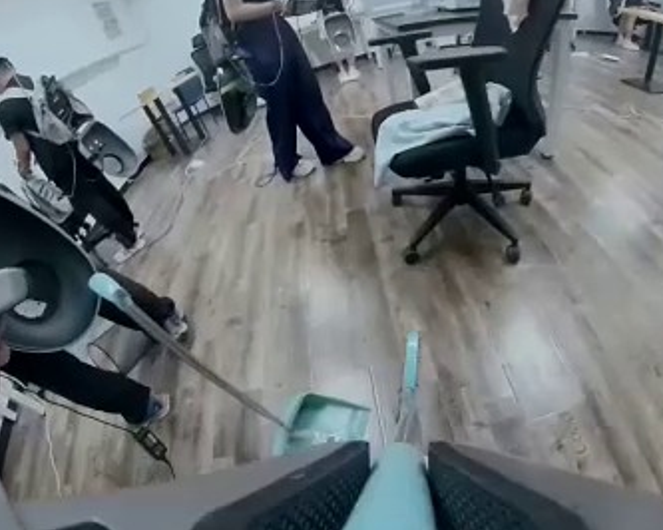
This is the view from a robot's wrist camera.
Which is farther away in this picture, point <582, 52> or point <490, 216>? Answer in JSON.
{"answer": "point <582, 52>"}
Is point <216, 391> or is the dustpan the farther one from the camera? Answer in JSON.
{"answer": "point <216, 391>"}
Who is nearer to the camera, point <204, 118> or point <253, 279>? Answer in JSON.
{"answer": "point <253, 279>"}
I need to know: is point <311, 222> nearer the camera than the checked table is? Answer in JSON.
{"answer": null}
